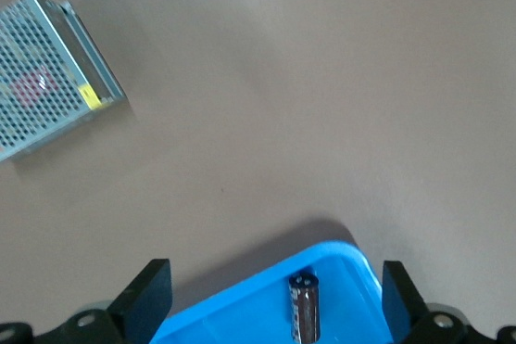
To touch the perforated metal box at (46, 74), the robot must shift its gripper 19.5 cm to the left, 10.7 cm up and 13.5 cm forward.
